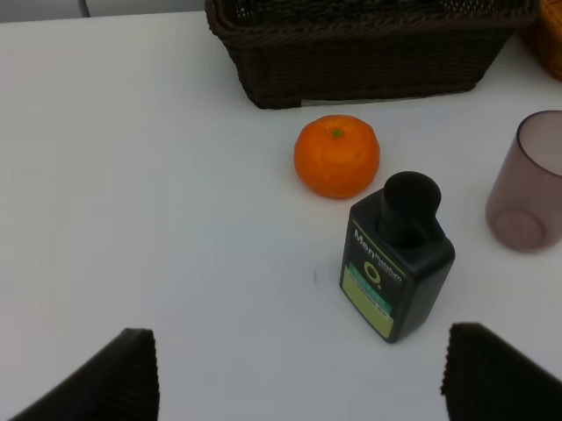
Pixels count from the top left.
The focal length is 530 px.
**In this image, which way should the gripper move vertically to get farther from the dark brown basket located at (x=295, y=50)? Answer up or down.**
Down

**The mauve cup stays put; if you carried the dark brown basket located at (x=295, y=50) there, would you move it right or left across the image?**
Right

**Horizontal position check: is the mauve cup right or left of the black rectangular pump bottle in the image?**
Right

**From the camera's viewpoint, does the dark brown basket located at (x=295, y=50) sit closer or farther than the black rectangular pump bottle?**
Farther

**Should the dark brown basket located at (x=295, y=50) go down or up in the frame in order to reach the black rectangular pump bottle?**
Down

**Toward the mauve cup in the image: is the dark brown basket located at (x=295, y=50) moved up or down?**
Down

